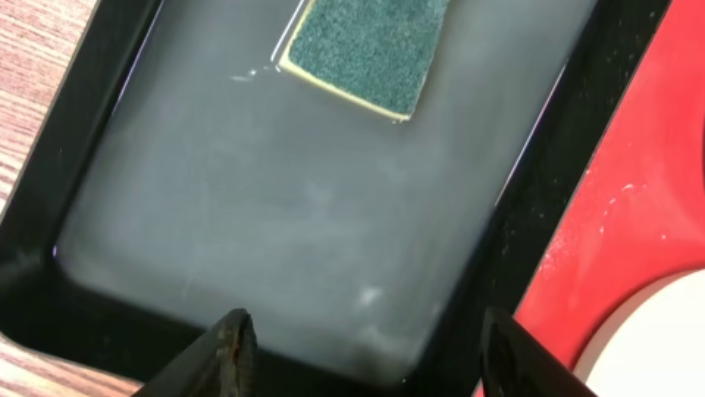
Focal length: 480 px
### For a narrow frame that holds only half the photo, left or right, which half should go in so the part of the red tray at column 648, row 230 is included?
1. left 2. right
2

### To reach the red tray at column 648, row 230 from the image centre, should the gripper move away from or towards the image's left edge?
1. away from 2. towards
1

